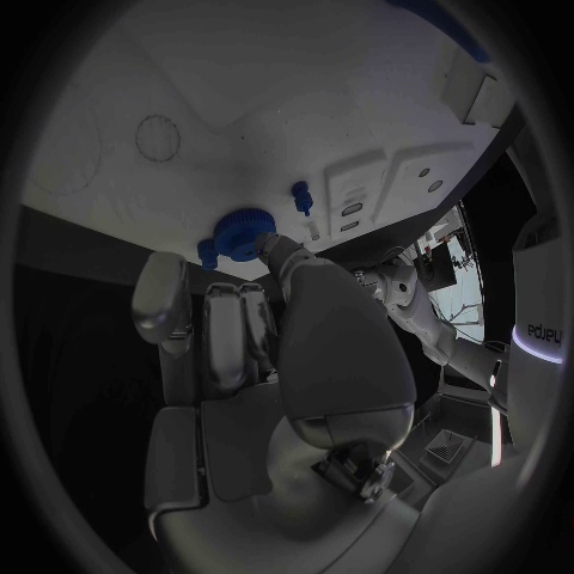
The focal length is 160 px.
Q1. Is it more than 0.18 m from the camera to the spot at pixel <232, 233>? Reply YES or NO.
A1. NO

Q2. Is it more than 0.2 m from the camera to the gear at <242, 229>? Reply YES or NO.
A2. NO

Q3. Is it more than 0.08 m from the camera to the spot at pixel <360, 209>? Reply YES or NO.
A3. YES

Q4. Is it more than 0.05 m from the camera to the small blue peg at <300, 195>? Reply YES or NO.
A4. YES

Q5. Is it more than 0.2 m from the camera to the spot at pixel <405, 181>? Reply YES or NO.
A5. NO

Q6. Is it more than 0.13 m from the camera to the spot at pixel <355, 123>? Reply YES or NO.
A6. NO

